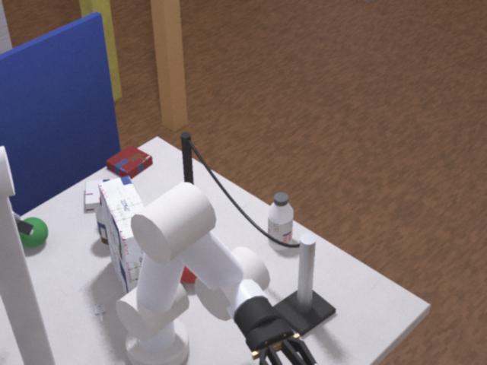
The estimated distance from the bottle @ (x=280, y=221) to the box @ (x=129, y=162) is 0.45 m.
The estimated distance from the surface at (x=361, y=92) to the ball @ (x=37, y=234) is 1.88 m.
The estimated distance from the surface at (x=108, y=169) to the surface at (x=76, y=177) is 0.26 m.
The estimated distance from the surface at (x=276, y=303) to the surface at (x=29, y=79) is 0.82 m.
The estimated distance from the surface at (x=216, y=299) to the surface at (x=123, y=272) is 0.28 m.
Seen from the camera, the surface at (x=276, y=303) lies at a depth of 1.58 m.
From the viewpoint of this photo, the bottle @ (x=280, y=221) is 1.65 m away.
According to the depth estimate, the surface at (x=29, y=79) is 1.88 m from the camera.
